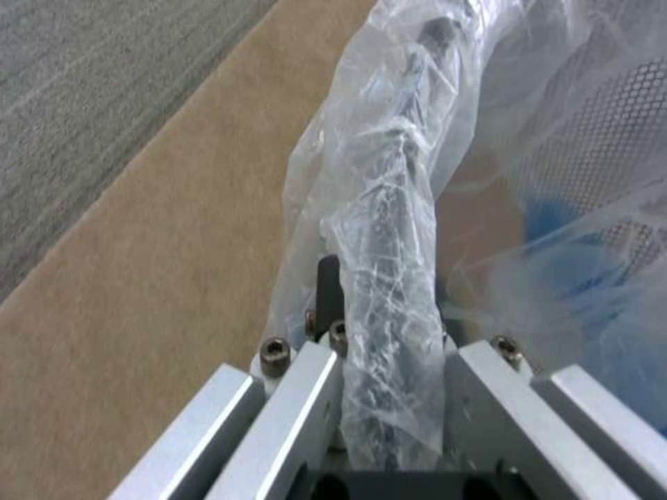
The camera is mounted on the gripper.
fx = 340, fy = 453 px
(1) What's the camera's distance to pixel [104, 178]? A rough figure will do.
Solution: 50 cm.
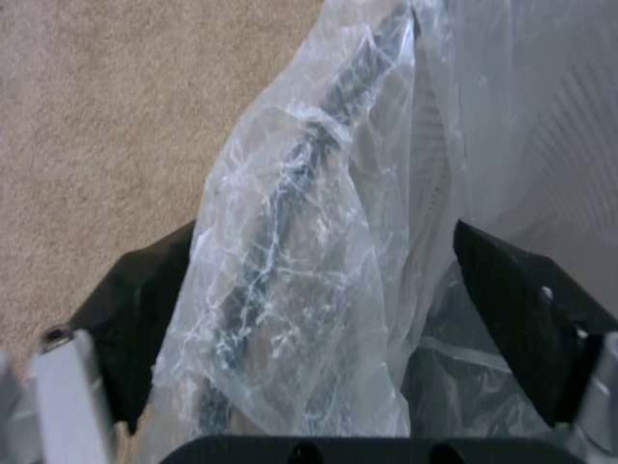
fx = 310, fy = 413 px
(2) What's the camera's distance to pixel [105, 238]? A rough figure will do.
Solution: 30 cm.
